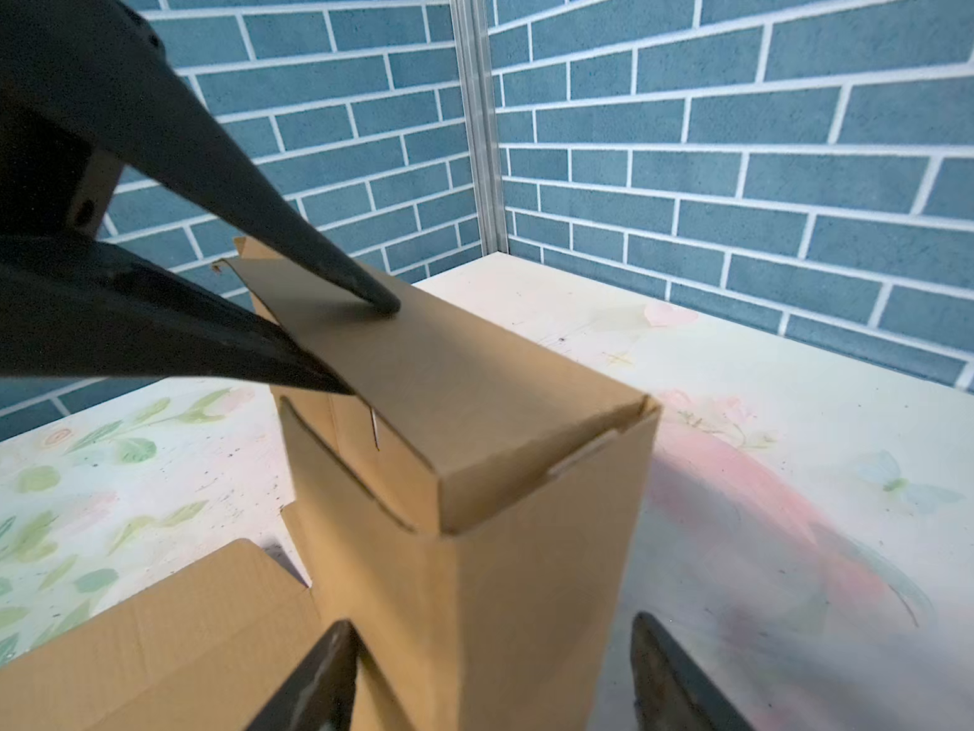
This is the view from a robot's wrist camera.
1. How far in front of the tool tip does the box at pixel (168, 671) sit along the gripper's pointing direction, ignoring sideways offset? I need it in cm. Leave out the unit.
5
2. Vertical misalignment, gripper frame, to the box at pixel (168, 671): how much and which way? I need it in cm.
9 down
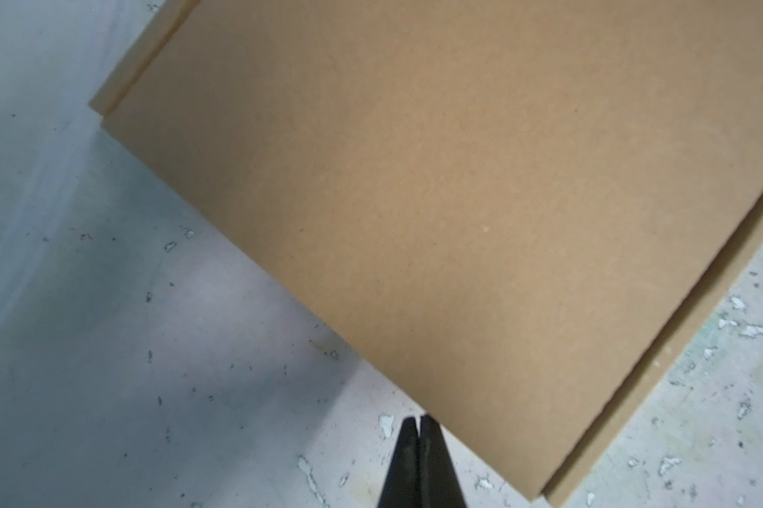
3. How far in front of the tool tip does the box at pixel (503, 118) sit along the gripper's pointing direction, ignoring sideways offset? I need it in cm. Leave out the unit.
3
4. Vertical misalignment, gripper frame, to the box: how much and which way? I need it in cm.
7 up
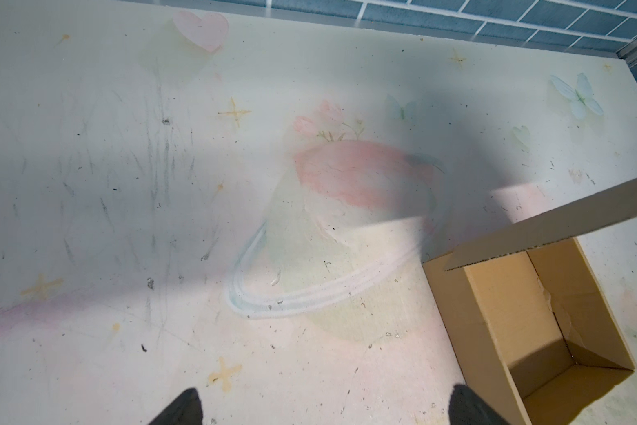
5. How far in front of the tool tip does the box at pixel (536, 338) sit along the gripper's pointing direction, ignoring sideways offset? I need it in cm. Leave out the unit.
16
